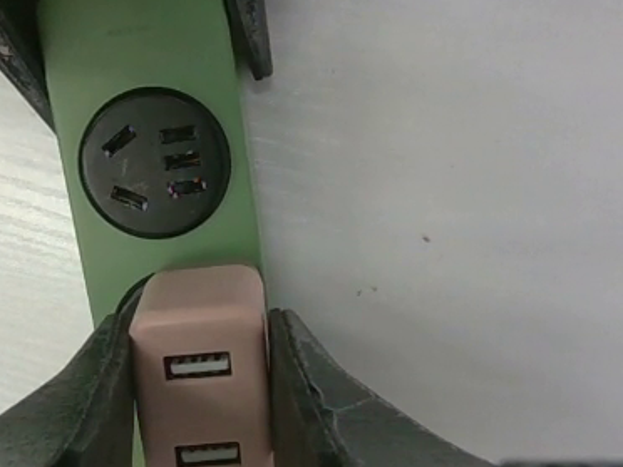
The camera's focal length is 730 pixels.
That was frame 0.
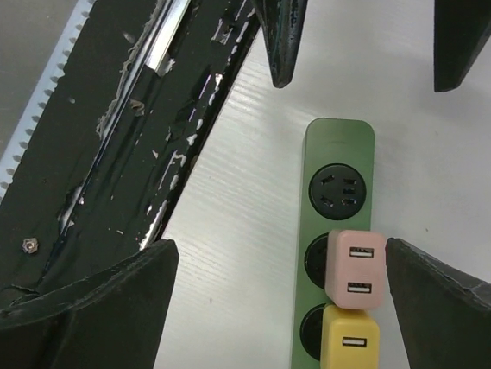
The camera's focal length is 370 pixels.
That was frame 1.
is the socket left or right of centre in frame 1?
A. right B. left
A
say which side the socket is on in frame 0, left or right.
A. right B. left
B
